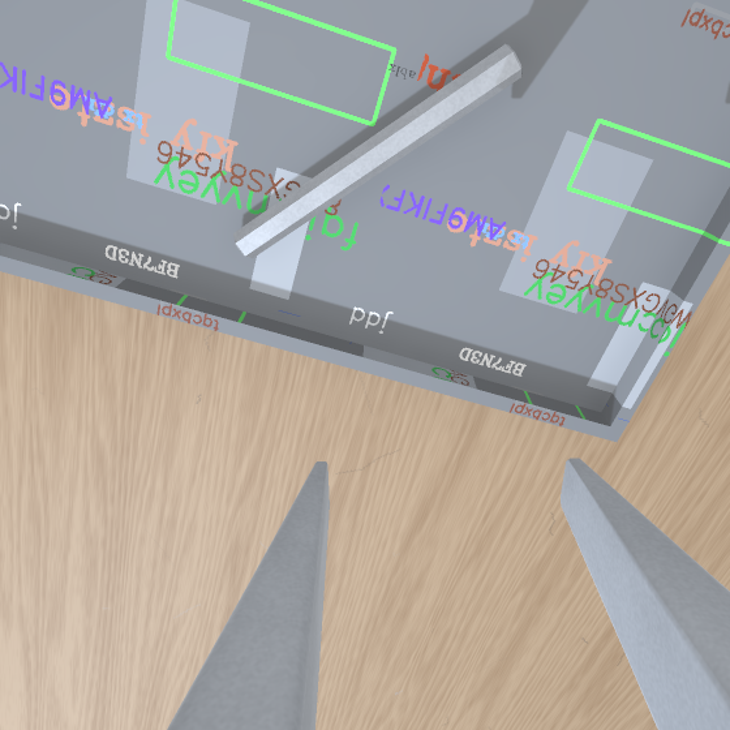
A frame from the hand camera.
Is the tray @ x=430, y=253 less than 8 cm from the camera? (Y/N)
N.
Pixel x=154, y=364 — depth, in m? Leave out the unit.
0.190
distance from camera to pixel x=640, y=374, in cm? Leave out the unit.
17.6
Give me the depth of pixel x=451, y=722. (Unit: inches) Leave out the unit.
10.7
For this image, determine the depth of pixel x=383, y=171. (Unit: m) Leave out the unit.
0.159
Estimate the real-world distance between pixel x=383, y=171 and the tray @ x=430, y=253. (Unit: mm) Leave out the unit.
26
